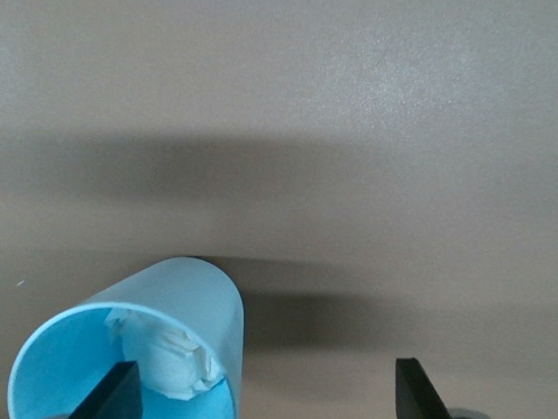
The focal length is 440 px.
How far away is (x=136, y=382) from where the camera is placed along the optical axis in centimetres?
14.9

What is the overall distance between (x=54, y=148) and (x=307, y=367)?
0.166 meters

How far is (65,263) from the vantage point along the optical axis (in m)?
0.223

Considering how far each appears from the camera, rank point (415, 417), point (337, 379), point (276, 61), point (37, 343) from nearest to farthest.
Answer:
point (415, 417)
point (37, 343)
point (276, 61)
point (337, 379)

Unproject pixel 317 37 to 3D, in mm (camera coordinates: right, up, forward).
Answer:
(17, 77, 193)

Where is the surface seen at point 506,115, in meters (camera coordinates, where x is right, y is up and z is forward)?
(0.105, 0.043, 0.194)

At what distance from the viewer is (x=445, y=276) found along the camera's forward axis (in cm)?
21.2

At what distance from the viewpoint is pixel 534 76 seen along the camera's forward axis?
190mm

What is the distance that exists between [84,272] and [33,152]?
64 mm

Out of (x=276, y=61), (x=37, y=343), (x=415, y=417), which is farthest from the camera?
(x=276, y=61)

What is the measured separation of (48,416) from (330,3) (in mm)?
201

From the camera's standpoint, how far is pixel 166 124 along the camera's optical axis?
0.675 ft

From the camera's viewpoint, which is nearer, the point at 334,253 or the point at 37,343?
the point at 37,343

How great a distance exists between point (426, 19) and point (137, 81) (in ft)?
0.438

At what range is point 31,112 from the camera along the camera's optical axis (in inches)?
8.22

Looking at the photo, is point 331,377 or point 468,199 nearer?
point 468,199

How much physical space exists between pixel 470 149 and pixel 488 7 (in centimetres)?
6.3

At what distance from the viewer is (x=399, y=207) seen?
20.6 cm

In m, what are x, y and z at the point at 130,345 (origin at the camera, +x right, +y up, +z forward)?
(-0.069, -0.064, 0.207)

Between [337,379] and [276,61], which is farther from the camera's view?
[337,379]

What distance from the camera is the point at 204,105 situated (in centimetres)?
20.3

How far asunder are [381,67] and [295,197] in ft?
0.233

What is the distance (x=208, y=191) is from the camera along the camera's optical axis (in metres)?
0.211
